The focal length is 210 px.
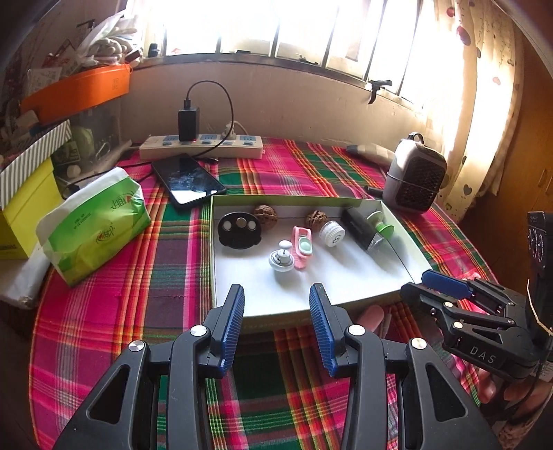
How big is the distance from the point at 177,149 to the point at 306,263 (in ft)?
1.059

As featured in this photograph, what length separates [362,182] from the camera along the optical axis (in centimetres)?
41.2

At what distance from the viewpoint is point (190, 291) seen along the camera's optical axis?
180 millimetres

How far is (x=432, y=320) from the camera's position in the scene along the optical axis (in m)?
0.190

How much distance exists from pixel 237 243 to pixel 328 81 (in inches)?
20.31

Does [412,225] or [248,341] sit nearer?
[248,341]

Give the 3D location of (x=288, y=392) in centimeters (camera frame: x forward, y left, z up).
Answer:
(13.1, -0.9, -12.0)

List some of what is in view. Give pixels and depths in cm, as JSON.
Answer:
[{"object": "green spool", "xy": [380, 223], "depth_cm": 26.5}, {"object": "power strip", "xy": [204, 145], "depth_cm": 36.5}, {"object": "phone", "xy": [188, 180], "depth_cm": 29.4}, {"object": "green tissue pack", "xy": [93, 222], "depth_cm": 16.5}, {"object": "white cap", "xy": [332, 235], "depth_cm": 23.4}, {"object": "pink clip", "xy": [302, 248], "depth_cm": 21.1}]

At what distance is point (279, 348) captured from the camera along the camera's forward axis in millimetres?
157

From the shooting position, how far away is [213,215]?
0.219 meters

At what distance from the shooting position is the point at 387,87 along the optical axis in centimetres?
48.2

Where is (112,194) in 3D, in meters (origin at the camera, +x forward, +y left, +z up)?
(0.185, 0.184, 0.046)

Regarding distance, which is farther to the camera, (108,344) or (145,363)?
(108,344)

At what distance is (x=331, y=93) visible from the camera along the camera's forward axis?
47.8cm

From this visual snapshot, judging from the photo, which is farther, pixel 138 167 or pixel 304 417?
pixel 138 167

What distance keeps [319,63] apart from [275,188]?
16.43 inches

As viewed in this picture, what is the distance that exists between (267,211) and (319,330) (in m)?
0.162

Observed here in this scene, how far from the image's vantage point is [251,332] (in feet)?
0.516
